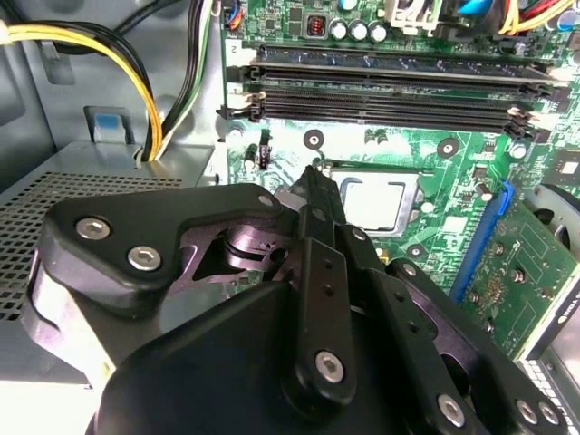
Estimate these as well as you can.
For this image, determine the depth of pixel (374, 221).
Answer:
approximately 22 cm
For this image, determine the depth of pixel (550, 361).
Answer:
approximately 28 cm
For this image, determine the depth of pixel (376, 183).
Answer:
approximately 21 cm
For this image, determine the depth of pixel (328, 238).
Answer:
approximately 11 cm
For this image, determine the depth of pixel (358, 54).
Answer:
approximately 16 cm
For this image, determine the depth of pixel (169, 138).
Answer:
approximately 19 cm
